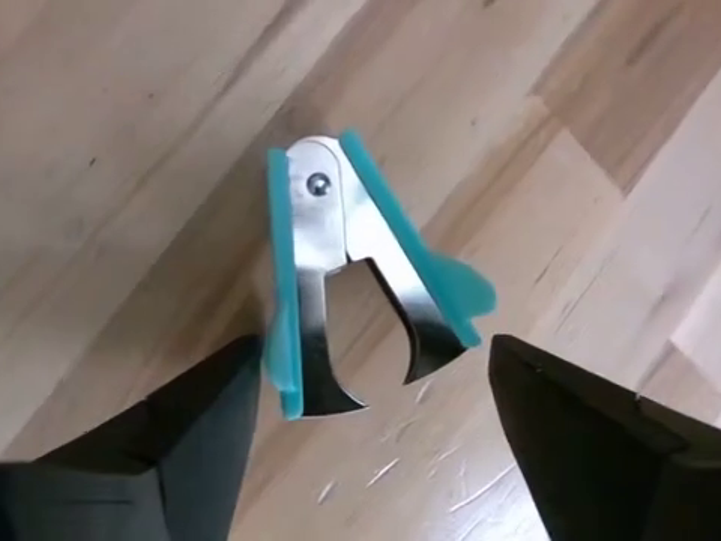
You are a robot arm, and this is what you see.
Quick sanity check: the surface at x=518, y=221 more than 80 mm out from the camera? Yes.
The surface at x=229, y=296 from the surface at x=518, y=221, distance? Roughly 76 mm.
What's the range from the camera to the surface at x=670, y=160? Roughly 144 mm.
what's the gap in depth from the surface at x=229, y=296 to the surface at x=718, y=33 Roughly 39 mm.
What's the distance to the surface at x=717, y=370 from the camera position? Roughly 164 mm.
How far apart, point to point, are the surface at x=717, y=370 and the surface at x=718, y=33? Roughly 104 mm.
Distance of the surface at x=481, y=417 from the lens? Roughly 133 mm.
